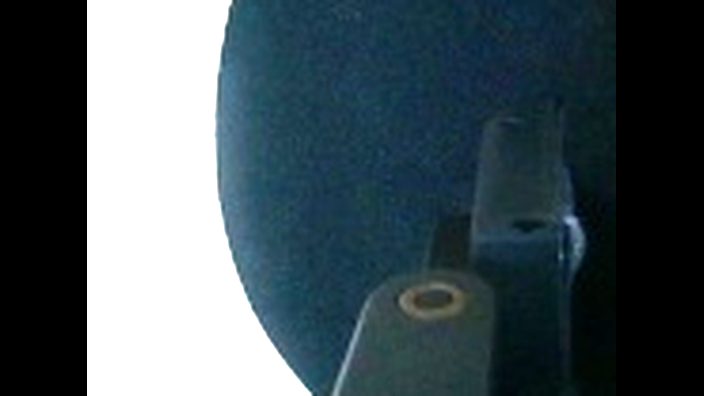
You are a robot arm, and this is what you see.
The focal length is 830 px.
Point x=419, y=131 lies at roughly 15.8 cm from the camera.
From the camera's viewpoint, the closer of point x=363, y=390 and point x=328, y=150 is point x=363, y=390.
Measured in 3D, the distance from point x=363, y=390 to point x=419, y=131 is 9.8 cm.
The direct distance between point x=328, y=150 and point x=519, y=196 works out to 8.5 cm.
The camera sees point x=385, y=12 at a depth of 15.3 cm.
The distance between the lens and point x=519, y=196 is 8.4 cm.
